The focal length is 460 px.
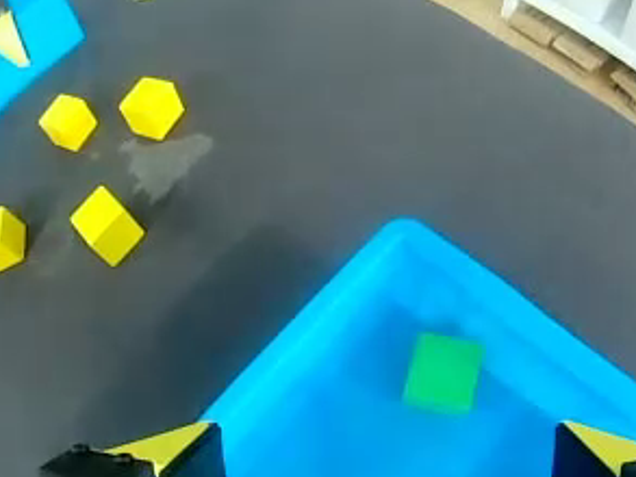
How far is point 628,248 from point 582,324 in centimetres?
6.1

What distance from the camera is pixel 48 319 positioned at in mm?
262

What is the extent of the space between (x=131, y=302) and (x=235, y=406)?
13.3 cm

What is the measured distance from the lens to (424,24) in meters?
0.336

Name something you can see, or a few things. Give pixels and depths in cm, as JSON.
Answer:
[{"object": "green cubes", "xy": [439, 371], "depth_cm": 18.6}]

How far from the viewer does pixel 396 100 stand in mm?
300

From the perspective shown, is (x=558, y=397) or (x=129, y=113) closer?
(x=558, y=397)

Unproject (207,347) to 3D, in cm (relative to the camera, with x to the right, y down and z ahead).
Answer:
(-6.1, 5.8, 23.9)

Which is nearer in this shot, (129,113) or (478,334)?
(478,334)

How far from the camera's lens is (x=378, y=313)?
0.225 metres

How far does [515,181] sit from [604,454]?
0.213m

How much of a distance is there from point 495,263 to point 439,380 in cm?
8.4

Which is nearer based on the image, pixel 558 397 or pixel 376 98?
pixel 558 397

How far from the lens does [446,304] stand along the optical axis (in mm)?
191

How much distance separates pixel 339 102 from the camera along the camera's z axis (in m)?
0.305

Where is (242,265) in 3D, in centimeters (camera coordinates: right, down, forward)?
(-4.3, 1.5, 25.8)

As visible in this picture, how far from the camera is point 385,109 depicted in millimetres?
297

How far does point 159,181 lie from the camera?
0.970ft
